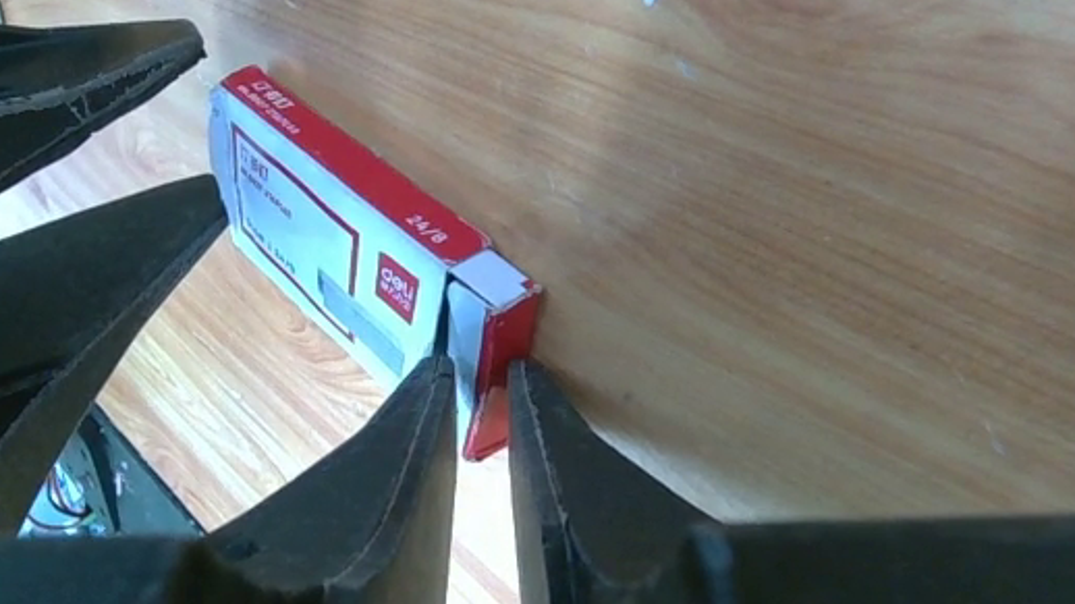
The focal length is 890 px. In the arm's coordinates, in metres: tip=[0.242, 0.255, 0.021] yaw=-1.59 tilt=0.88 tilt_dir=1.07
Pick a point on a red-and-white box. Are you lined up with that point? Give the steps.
Red-and-white box: at (399, 277)
Going straight down, the gripper lands at: (500, 354)
Offset right in the picture ≈ -0.011 m
Offset up in the picture ≈ 0.016 m
Picture right, in the arm's axes = (cos(yaw), sin(yaw)) = (cos(-1.59), sin(-1.59)) = (-0.019, -1.000)
Picture up, in the arm's axes = (-sin(yaw), cos(yaw)) = (1.000, -0.019)
Move = offset right * picture right + offset up * picture up = -0.011 * (-0.019, -1.000) + 0.016 * (1.000, -0.019) = (0.016, 0.011) m
Target = tip + move = (0.242, 0.255) + (0.016, 0.011) = (0.258, 0.266) m
Length of the move = sqrt(0.016^2 + 0.011^2) = 0.019 m
Lined up (within 0.02 m)? 0.019 < 0.02, so yes
